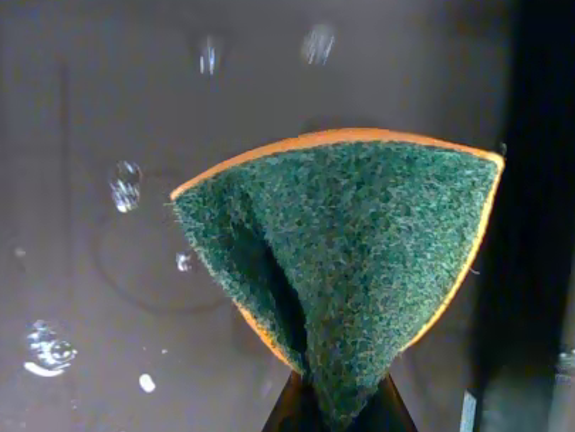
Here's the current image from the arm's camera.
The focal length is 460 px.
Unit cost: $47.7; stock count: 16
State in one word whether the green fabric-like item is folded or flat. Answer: Folded
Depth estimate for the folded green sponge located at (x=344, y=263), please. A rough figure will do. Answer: 8 cm
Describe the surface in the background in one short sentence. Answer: It is a dark grey, smooth surface with shiny water droplets on it.
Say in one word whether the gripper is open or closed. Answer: Closed
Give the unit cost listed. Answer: $47.7
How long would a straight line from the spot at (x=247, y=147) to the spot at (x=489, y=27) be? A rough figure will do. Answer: 8 cm
